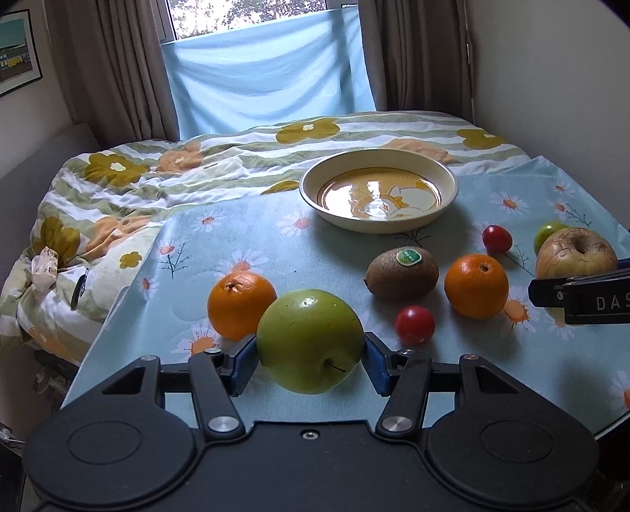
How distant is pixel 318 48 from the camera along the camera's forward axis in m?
1.251

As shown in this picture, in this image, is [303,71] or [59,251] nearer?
[59,251]

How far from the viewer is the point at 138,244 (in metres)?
0.723

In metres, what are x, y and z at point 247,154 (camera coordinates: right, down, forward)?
(-0.238, -0.450, 1.033)

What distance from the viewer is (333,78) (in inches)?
54.50

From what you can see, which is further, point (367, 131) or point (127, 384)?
point (367, 131)

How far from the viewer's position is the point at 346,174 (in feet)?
1.382

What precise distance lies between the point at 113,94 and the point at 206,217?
1.459 meters

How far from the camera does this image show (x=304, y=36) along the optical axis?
120.1 cm

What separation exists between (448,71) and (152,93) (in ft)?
5.291

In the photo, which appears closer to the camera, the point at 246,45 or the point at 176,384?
the point at 176,384

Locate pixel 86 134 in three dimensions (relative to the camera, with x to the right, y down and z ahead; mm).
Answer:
(-1275, -788, 1170)

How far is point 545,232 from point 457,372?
249 millimetres

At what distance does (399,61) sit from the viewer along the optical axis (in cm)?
117.7

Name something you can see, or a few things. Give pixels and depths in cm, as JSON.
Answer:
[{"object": "green apple", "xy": [310, 341], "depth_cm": 12.2}]

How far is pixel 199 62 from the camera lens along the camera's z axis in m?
1.240

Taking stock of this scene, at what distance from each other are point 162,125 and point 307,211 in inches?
60.88

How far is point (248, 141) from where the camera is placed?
3.670 feet
